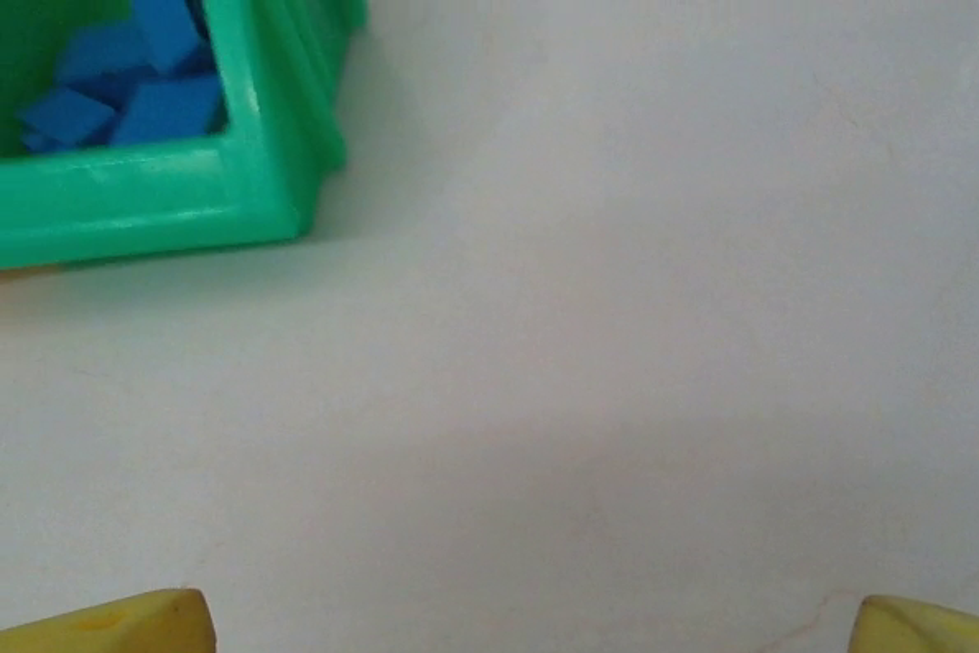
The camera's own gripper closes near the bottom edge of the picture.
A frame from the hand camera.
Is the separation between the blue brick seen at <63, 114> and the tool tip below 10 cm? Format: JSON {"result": false}
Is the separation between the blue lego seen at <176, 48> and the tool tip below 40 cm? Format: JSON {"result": true}
